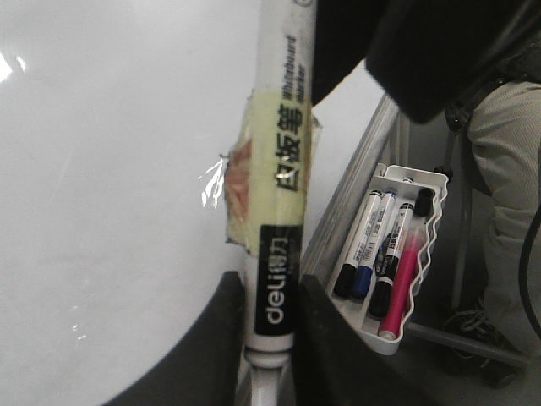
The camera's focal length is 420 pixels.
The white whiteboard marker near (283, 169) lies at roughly 9.9 cm from the camera.
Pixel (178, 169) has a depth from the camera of 21.6 cm.
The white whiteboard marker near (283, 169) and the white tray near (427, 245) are 36.4 cm apart.
